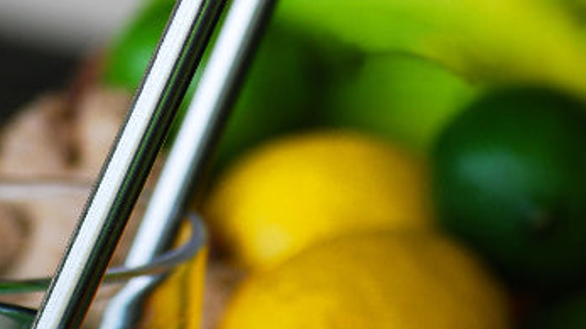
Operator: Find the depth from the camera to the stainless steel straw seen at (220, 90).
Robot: 39.9 centimeters
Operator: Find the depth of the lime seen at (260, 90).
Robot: 56.4 centimeters
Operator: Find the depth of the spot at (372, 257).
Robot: 47.0 centimeters
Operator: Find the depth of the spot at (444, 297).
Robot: 46.6 centimeters
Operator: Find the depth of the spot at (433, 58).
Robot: 59.4 centimeters
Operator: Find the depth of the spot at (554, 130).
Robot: 50.8 centimeters
